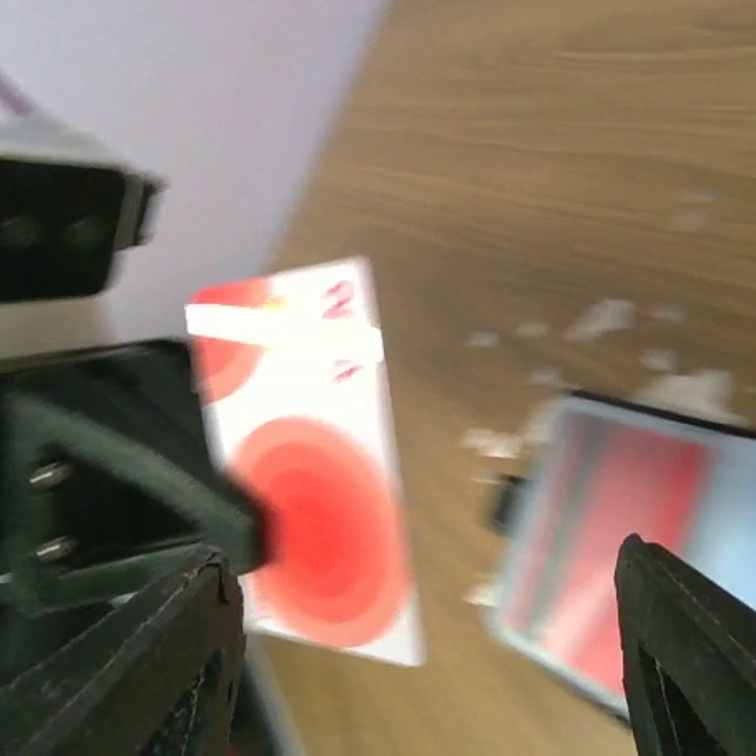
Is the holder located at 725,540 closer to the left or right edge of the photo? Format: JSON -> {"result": "right"}
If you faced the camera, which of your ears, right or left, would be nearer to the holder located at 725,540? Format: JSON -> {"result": "left"}
